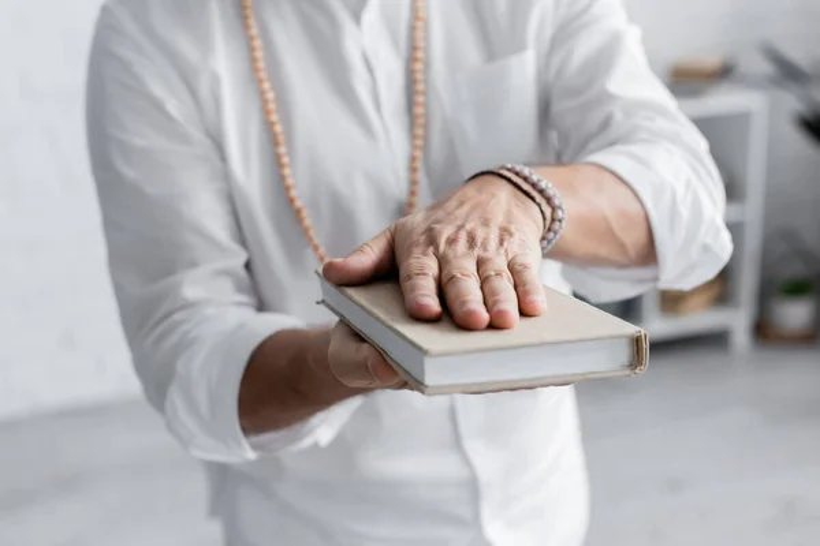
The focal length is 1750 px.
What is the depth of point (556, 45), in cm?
152.8
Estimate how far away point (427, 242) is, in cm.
124.5
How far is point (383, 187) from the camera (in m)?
1.497
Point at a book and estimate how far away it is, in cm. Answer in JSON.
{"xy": [491, 350], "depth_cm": 109.1}
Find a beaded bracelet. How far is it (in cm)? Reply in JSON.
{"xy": [537, 197], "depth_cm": 131.8}
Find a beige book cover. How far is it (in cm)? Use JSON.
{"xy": [494, 340], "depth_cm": 110.4}
